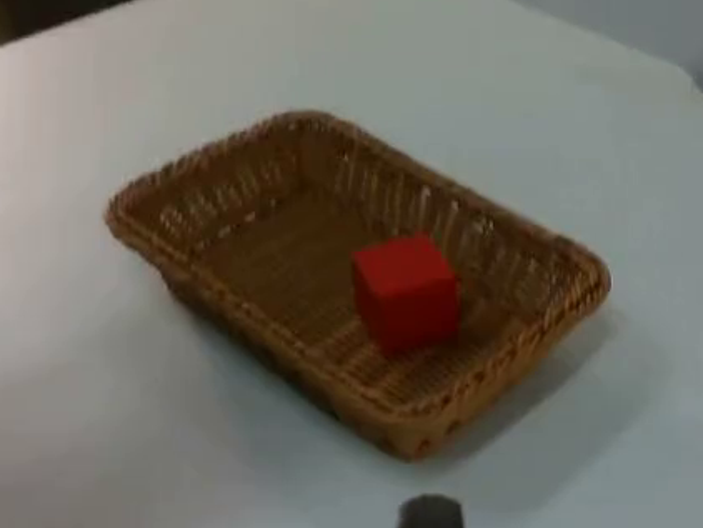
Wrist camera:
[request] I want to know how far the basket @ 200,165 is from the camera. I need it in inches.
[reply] 27.8
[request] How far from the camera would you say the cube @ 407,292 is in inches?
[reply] 22.7
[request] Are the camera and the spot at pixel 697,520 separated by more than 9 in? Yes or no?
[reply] Yes.
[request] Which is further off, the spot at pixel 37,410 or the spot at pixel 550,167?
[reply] spot at pixel 550,167
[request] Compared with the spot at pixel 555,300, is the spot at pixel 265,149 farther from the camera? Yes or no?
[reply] Yes.
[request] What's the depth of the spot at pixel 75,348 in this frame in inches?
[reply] 25.6
